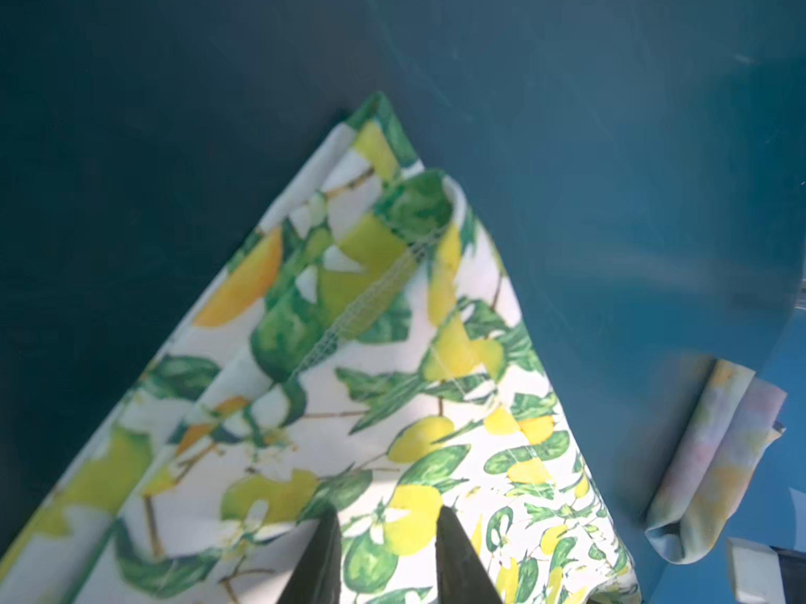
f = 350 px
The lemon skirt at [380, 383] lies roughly 4.0 centimetres from the fingertips.
